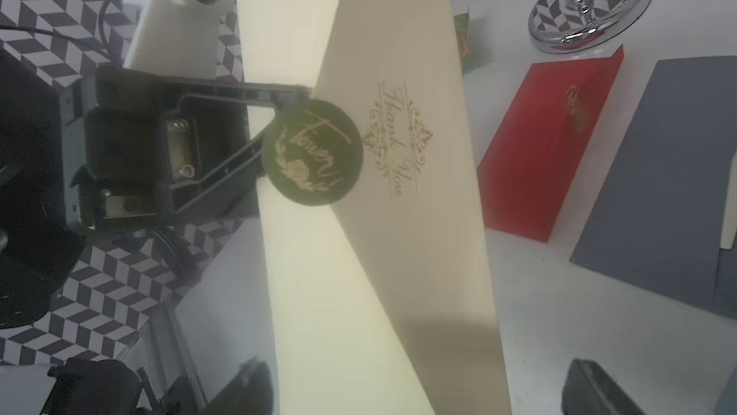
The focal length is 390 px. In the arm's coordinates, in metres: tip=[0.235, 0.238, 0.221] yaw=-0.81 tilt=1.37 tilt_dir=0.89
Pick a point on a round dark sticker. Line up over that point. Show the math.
Round dark sticker: at (314, 153)
Where the gripper would land: below the picture
Error right in the picture ≈ -0.011 m
Error up in the picture ≈ 0.053 m
Picture right, in the arm's axes = (cos(yaw), sin(yaw)) = (cos(-0.81), sin(-0.81)) = (0.689, -0.724)
Picture up, in the arm's axes = (-sin(yaw), cos(yaw)) = (0.724, 0.689)
Move = error right · picture right + error up · picture up = -0.011 · (0.689, -0.724) + 0.053 · (0.724, 0.689) = (0.031, 0.044) m
Goal = tip + move = (0.235, 0.238) + (0.031, 0.044) = (0.266, 0.282) m
Length of the move = √(0.031² + 0.044²) = 0.054 m
Already lined up (within 0.02 m)? 0.054 ≥ 0.02, so no
